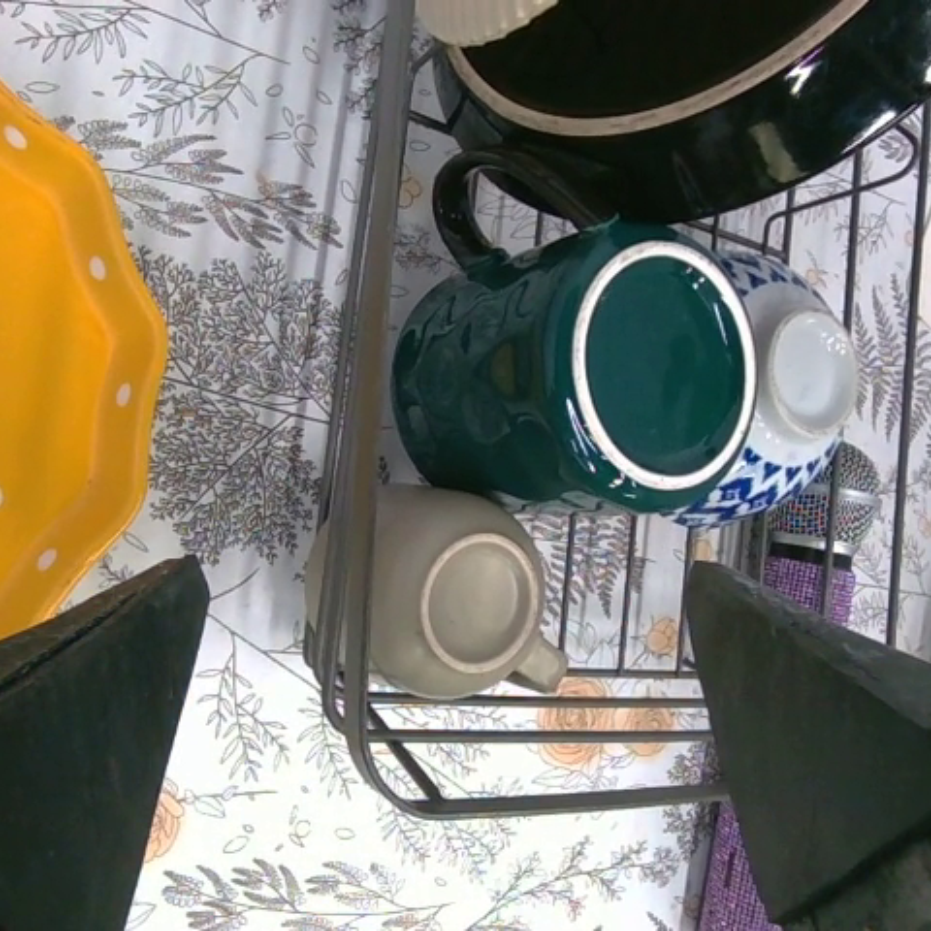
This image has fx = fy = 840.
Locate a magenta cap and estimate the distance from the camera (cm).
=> No magenta cap in this image.
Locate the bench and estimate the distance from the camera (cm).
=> Not found.
